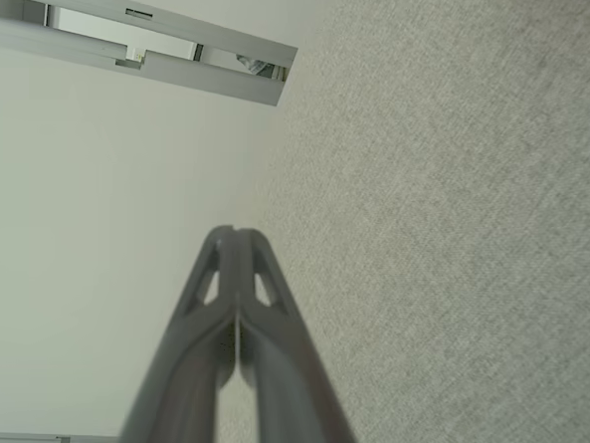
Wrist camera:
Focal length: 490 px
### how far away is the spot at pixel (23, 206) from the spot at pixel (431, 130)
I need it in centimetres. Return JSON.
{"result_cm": 71.2}

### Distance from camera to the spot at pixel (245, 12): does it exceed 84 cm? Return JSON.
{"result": false}

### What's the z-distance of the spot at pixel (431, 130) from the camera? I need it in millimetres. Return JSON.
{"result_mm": 215}

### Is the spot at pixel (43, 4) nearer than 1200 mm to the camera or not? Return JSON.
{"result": true}

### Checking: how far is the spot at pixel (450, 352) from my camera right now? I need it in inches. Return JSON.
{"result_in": 7.5}

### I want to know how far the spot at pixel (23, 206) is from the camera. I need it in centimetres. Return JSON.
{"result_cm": 73.1}

